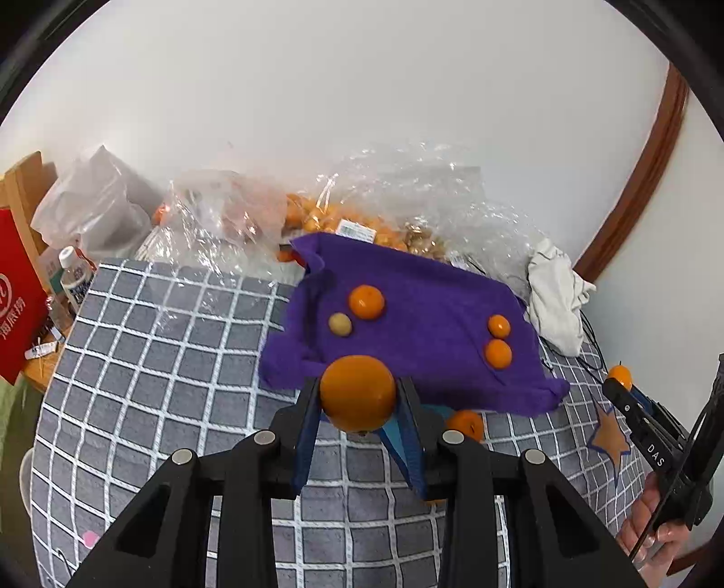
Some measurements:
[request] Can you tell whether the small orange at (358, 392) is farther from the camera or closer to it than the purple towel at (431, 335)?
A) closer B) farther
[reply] A
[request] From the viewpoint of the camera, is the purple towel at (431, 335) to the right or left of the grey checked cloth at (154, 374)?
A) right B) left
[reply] A
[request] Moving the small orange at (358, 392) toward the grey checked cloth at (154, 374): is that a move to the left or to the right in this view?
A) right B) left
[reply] B
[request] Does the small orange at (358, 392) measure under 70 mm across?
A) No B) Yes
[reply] B
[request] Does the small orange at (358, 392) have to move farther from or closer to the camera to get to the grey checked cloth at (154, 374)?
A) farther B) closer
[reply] A
